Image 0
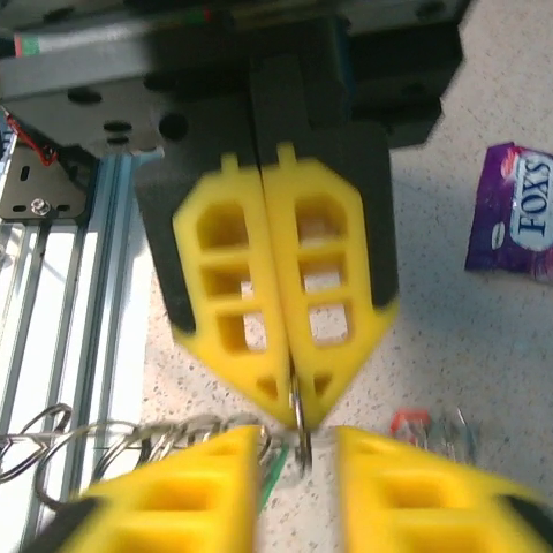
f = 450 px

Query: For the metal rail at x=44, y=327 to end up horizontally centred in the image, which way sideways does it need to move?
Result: right
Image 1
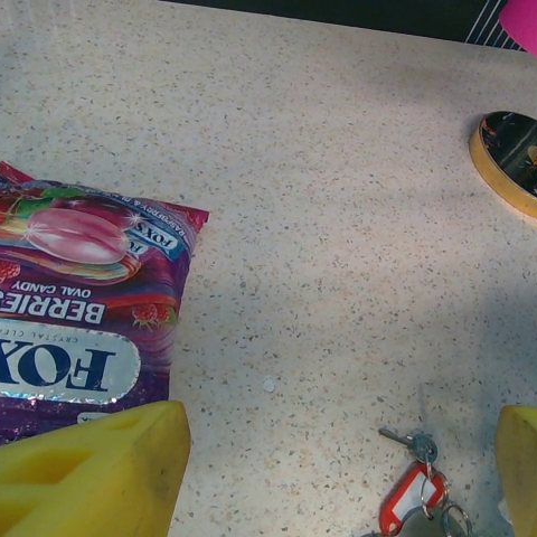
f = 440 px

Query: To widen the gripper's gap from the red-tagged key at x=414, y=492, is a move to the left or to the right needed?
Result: left
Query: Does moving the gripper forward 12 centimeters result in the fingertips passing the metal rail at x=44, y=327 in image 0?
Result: no
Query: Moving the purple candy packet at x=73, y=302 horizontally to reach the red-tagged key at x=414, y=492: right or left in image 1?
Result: right
